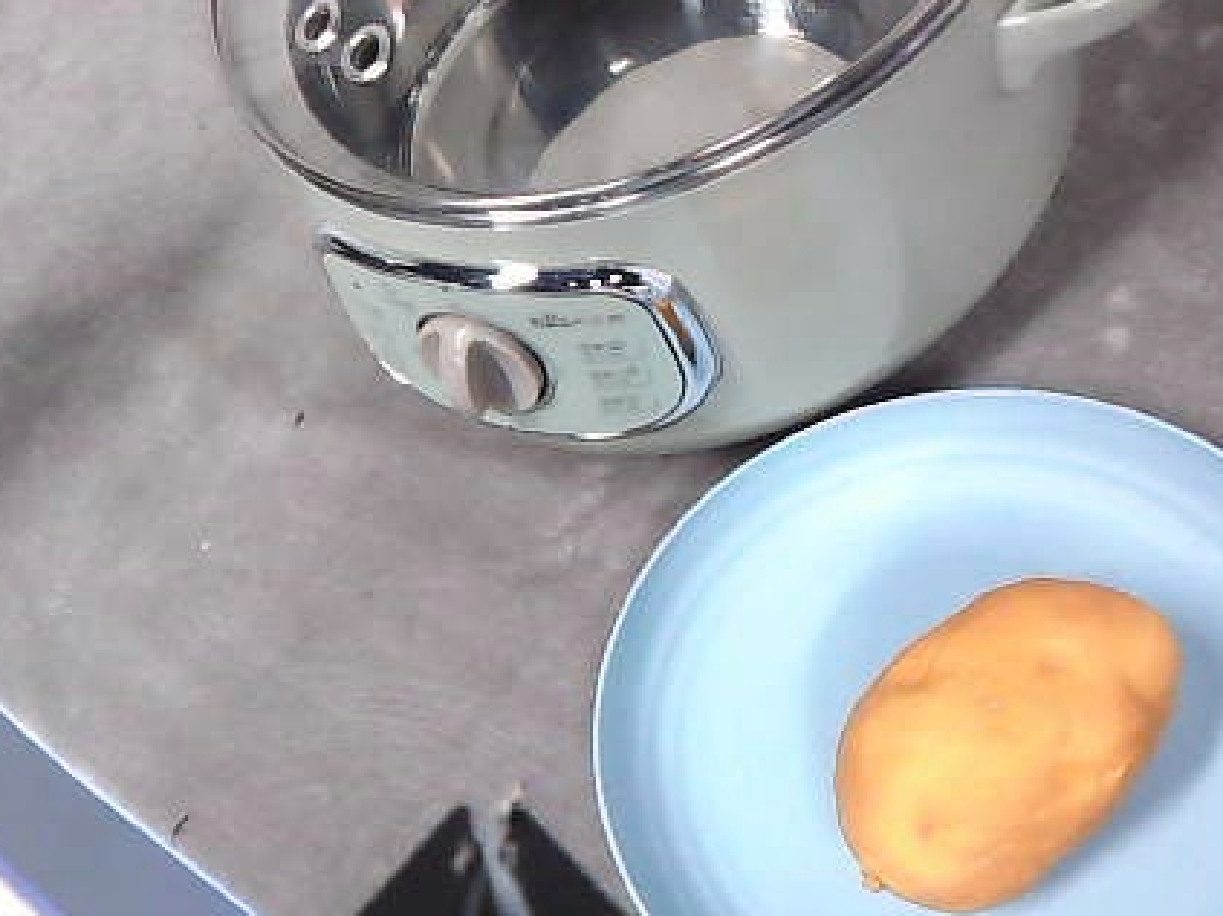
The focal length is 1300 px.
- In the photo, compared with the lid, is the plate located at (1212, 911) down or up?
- down
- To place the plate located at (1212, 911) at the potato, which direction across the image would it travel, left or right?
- left
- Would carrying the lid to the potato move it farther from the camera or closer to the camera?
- closer
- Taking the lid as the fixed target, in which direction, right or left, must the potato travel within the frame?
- left
